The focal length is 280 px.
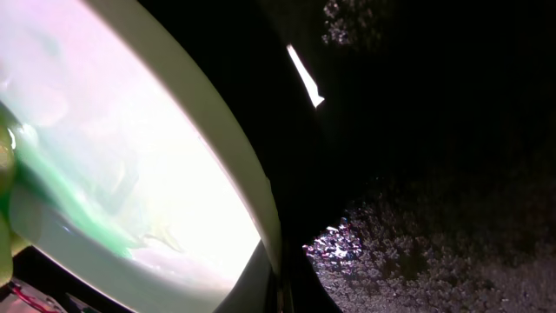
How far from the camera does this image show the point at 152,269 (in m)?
0.16

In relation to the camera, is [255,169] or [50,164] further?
[50,164]

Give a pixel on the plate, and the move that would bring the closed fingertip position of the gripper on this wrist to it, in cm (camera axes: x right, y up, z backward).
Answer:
(130,138), offset (-5.1, 4.1, -0.4)

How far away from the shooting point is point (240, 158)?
70mm

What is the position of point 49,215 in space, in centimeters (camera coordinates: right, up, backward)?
(-12.5, -3.3, -15.5)

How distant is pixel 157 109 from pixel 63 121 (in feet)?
0.17

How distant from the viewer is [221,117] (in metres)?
0.07

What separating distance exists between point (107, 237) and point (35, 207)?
0.04 m

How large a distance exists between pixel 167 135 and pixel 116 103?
2.0 cm

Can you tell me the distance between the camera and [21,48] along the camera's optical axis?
3.72 inches

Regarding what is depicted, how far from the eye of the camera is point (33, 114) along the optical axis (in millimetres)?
117

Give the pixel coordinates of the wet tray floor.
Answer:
(417,235)

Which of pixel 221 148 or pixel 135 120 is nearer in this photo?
pixel 221 148

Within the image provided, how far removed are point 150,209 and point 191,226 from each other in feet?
0.07

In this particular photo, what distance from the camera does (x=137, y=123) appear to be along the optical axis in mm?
92

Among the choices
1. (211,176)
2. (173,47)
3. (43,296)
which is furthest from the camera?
(43,296)

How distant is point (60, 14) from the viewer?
0.252ft

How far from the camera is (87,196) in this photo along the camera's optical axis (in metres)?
0.14

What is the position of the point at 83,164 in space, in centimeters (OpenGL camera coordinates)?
(-8.5, -0.4, -12.4)
